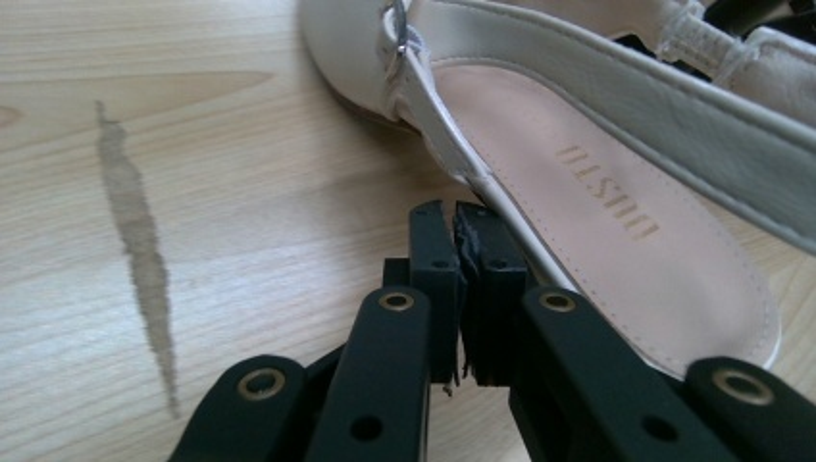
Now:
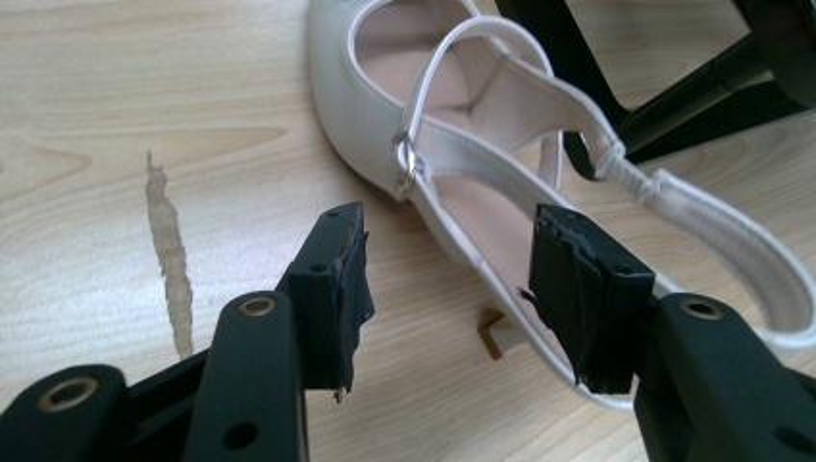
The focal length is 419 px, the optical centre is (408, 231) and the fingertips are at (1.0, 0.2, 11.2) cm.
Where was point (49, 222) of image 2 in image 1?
out of view
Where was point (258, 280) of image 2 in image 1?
[253, 253]
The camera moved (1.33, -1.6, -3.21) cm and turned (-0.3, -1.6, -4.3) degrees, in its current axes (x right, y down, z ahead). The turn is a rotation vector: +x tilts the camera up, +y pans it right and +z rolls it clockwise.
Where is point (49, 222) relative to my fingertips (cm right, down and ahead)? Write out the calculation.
In image 1: out of view, so can't triangulate
Depth ≈ 14.3 cm
Right of the camera = (x - centre x) * depth / focal length = (49 - 408) * 14.3 / 419 = -12.3 cm
Down from the camera = (y - centre y) * depth / focal length = (222 - 231) * 14.3 / 419 = -0.3 cm
Offset = (right, down, depth) - fingertips = (-12.3, -0.3, 14.3) - (1.0, 0.2, 11.2) = (-13.3, -0.5, 3.1) cm
Between the fingers? no
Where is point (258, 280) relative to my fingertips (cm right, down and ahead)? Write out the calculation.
In image 1: (253, 253)
Lens distortion: small
Without the rotation = (253, 253) rotated by (0.3, 1.6, 4.3) degrees = (265, 239)
Parallax in y = 239 - 280 = -41 px
Pixels from centre = 239 - 231 = 8 px
Depth = (focal length * move down - pixels from centre * move ahead) / parallax = (419 * (-1.6) - 8 * (-3.21)) / (-41) = (-670.4 - (-25.68)) / (-41) = -644.72 / (-41) = 15.7 cm
Right of the camera = (x - centre x) * depth / focal length = (258 - 408) * 15.7 / 419 = -5.6 cm
Down from the camera = (y - centre y) * depth / focal length = (280 - 231) * 15.7 / 419 = 1.8 cm
Offset = (right, down, depth) - fingertips = (-5.6, 1.8, 15.7) - (1.0, 0.2, 11.2) = (-6.6, 1.6, 4.5) cm
Between the fingers? no
